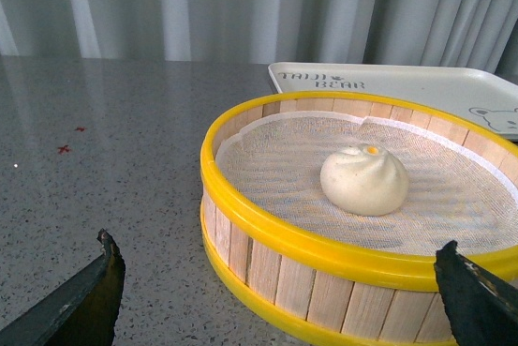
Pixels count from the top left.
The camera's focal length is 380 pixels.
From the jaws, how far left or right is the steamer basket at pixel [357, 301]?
0.044m to the right.

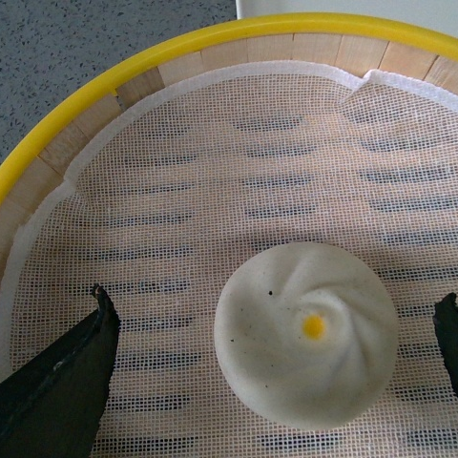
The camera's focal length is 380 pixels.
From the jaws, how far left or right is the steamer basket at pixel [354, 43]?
0.035m to the right.

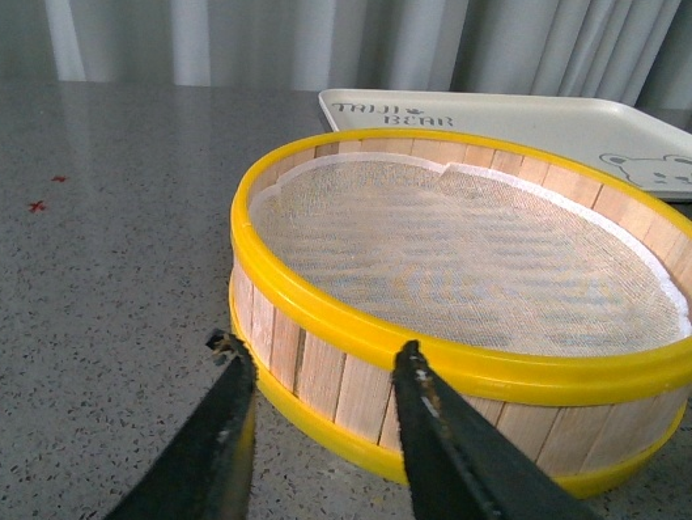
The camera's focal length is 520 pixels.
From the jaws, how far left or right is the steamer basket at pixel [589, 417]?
0.095m to the right.

